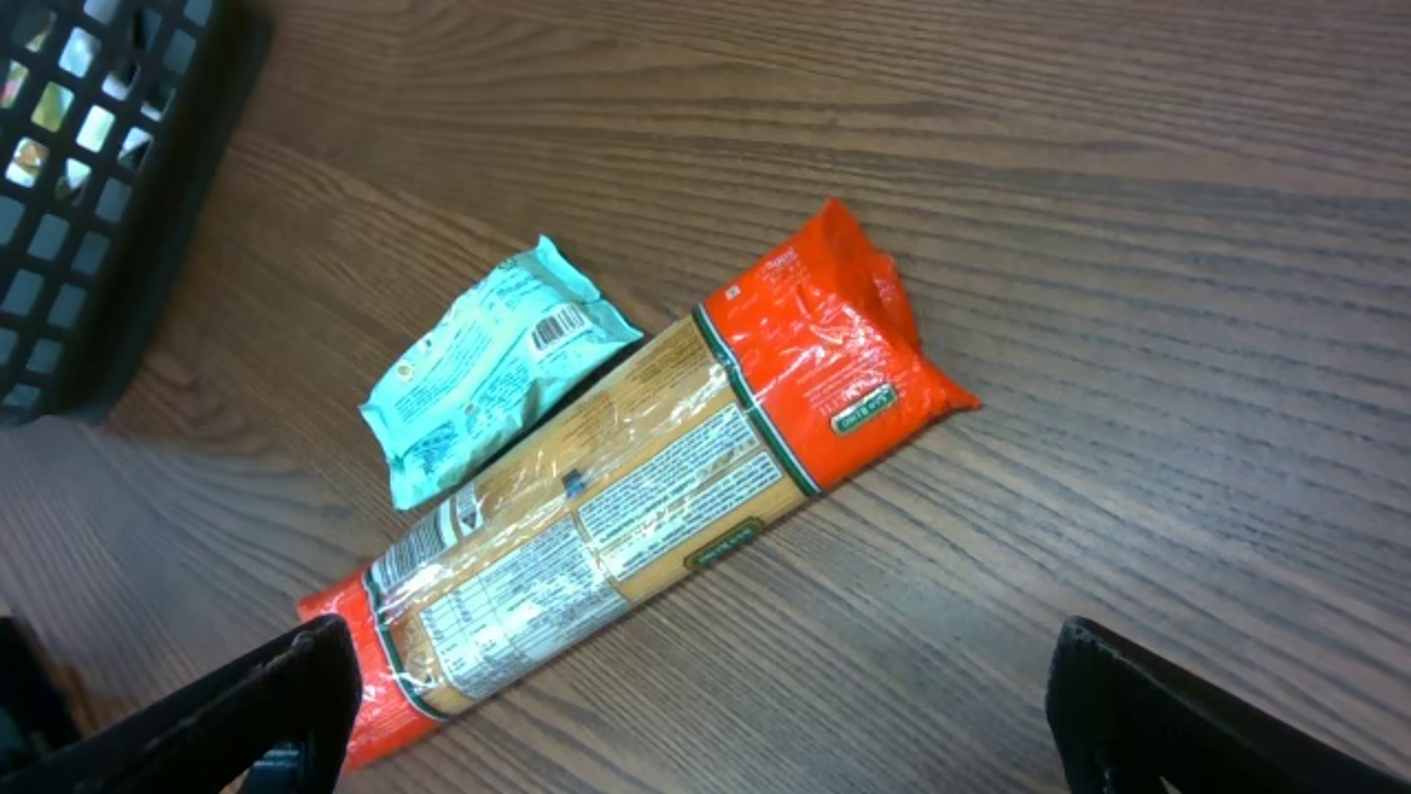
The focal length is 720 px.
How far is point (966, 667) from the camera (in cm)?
23.5
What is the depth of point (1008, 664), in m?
0.231
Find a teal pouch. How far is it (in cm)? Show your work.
Position in the image: (532, 329)
Endpoints: (385, 451), (592, 282)
Span in the image = √((592 − 385)² + (451 − 282)²) = 267 px
Real span ≈ 12.5 cm
Depth = focal length × real span ÷ span in the image = 720 × 12.5 ÷ 267 = 33.7 cm
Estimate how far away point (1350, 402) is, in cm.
21.1
